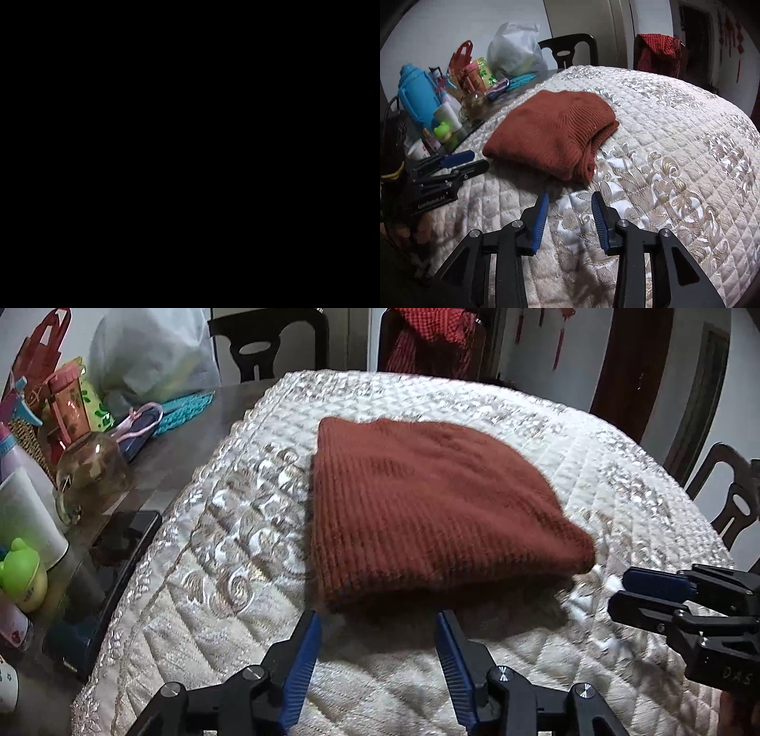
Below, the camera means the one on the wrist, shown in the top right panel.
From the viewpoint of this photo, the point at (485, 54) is 583mm away.
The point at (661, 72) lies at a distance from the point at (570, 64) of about 607mm.
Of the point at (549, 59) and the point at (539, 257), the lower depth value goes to the point at (539, 257).
